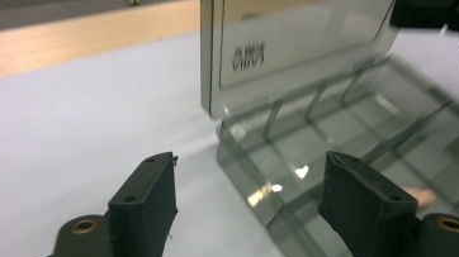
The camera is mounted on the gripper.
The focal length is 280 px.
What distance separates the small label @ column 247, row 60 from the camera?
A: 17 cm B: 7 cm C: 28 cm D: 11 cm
A

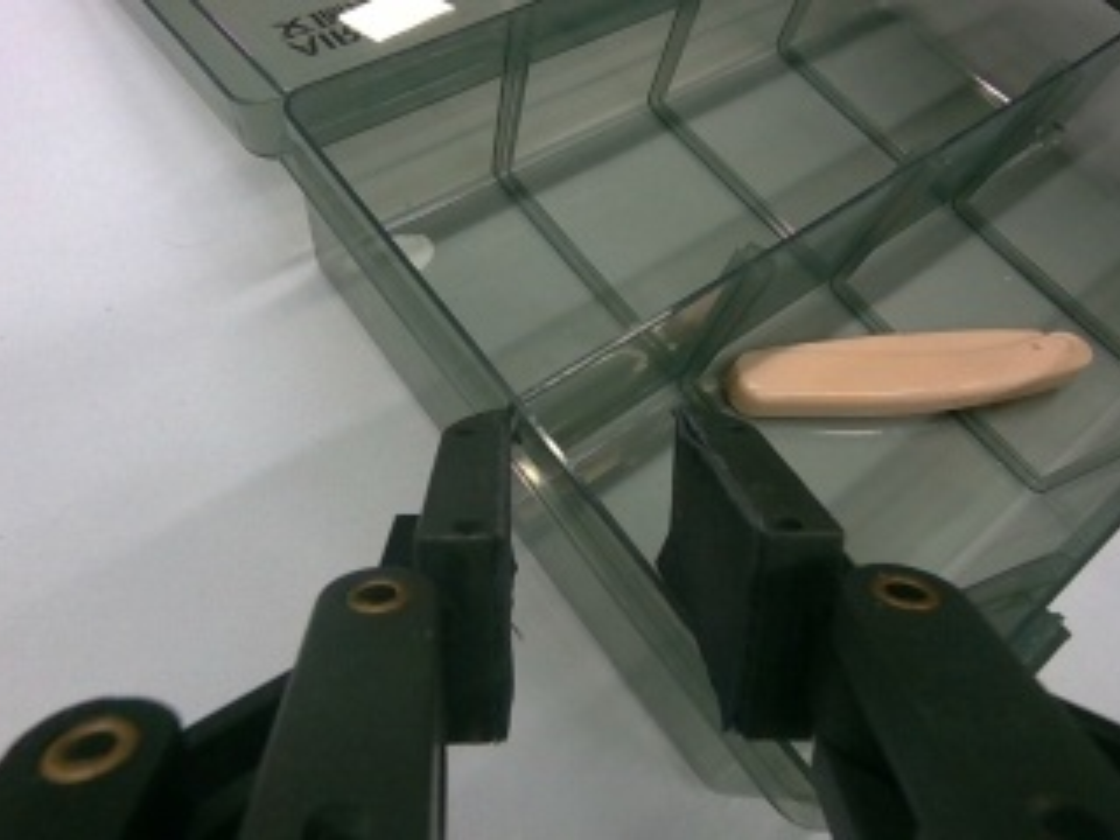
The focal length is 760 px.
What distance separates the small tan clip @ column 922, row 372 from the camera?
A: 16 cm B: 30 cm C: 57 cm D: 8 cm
A

